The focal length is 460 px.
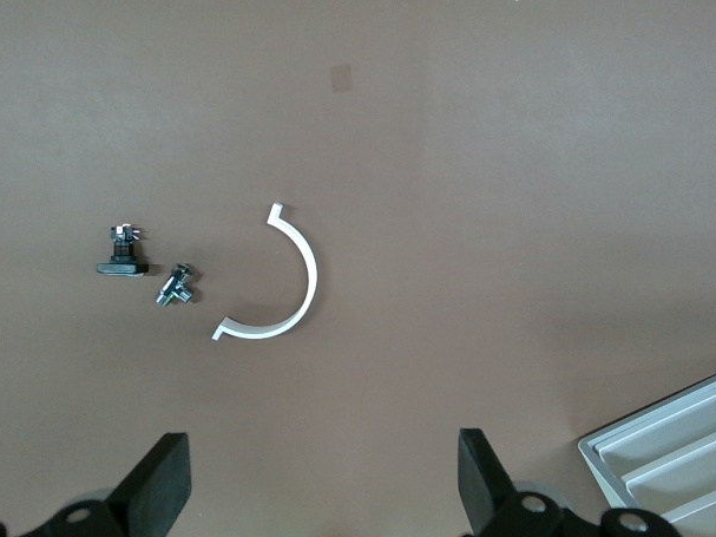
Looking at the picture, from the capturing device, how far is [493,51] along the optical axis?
0.525 meters

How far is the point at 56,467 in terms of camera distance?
2.164 feet

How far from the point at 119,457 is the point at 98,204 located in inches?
14.26

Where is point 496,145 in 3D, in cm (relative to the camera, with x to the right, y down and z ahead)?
(16.5, -14.7, 54.7)

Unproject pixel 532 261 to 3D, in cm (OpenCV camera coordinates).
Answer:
(22.0, -0.9, 57.5)

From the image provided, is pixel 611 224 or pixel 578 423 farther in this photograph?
pixel 578 423

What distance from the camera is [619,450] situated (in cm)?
59.8

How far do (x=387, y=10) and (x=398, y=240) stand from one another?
0.266m

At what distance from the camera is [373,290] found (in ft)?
1.936

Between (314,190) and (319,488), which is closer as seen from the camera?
(314,190)

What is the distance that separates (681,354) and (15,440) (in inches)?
36.54

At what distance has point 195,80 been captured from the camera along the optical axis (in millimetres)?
543

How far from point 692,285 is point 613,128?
22.5cm

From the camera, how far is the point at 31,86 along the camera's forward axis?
55.1cm

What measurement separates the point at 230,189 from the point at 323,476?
41.7cm

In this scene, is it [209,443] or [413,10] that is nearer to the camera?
[413,10]

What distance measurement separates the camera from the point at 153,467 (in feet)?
0.411

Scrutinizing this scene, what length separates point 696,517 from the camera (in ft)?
1.500

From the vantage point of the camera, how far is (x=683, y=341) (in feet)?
1.933

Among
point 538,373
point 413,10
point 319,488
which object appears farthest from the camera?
point 319,488

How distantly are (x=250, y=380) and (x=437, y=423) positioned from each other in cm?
26.1

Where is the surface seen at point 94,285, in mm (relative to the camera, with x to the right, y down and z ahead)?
(-349, 22, 601)

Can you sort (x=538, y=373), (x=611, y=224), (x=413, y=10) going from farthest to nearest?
(x=538, y=373) → (x=611, y=224) → (x=413, y=10)
